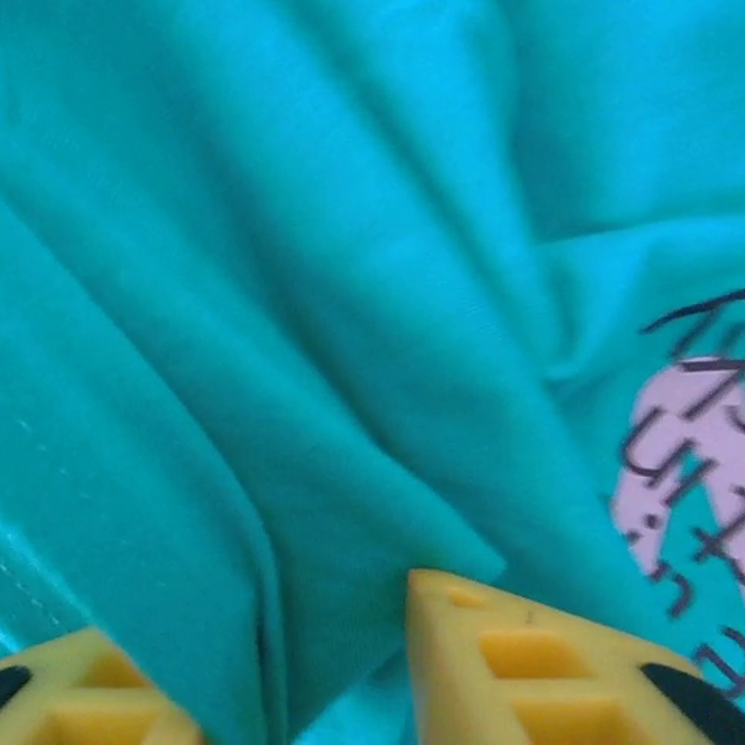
Camera frame vertical offset sign from the gripper axis for the t-shirt seen at x=221, y=311: Up.
axial distance tip to the t-shirt seen at x=221, y=311: 1.3 cm.
the t-shirt seen at x=221, y=311 sideways distance from gripper: 1.6 cm to the left.
finger alignment to the lettering seen at x=724, y=467: 7.8 cm to the right, 0.4 cm up.
